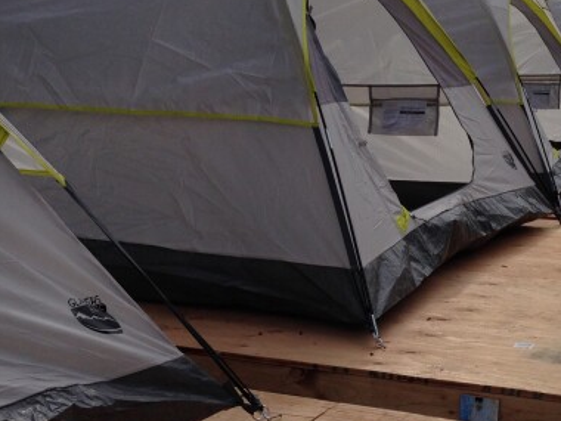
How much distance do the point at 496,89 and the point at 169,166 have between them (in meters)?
3.29

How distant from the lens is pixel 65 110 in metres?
4.39

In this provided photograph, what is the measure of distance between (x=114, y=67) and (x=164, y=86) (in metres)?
0.25

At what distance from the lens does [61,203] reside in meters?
4.37

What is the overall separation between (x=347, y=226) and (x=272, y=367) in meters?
0.58

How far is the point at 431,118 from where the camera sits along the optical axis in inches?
228

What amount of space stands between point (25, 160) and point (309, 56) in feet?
4.71

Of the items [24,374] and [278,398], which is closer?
[24,374]

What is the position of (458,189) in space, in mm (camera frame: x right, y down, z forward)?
(921, -108, 5456)

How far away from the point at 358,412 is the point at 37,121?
1941mm

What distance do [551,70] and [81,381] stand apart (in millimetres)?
6927

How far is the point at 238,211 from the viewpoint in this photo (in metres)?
4.08

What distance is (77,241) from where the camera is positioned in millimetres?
2984

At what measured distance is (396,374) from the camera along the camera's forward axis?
3560mm

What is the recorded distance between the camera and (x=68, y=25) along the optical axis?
4.47m

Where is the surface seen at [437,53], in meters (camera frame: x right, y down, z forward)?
(0.84, -0.84, 5.67)

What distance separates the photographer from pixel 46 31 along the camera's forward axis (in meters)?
4.51

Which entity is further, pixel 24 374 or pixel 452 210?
pixel 452 210

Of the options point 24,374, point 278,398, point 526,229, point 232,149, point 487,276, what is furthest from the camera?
point 526,229

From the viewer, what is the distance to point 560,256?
17.4ft

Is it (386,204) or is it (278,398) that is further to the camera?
(386,204)

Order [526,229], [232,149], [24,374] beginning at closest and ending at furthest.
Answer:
1. [24,374]
2. [232,149]
3. [526,229]

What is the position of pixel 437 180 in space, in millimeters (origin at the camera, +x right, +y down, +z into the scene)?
(864, -163, 5800)
